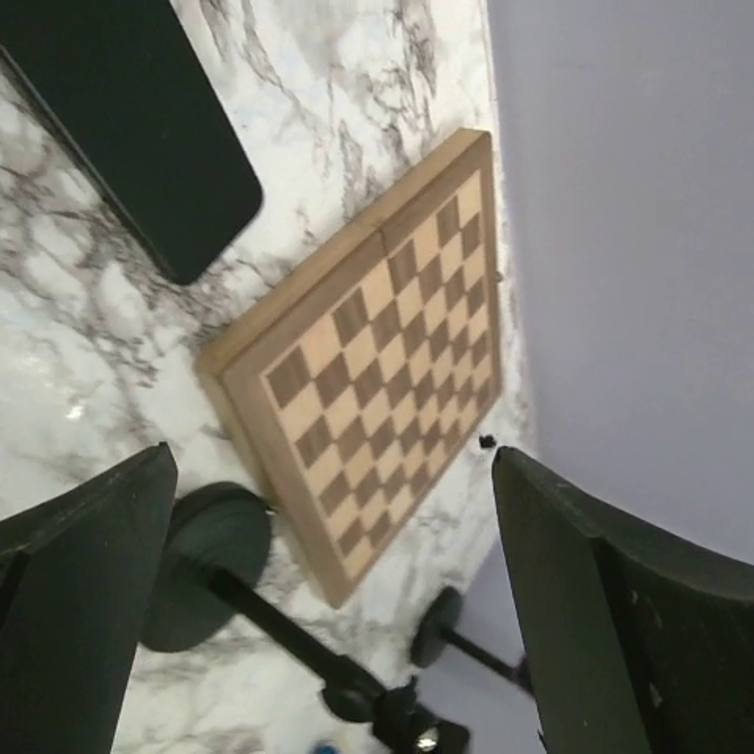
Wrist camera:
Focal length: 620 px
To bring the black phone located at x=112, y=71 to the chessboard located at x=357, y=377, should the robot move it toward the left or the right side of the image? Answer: right
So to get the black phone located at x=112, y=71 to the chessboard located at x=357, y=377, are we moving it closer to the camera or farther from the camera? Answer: farther
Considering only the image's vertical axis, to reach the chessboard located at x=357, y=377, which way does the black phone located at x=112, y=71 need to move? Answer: down
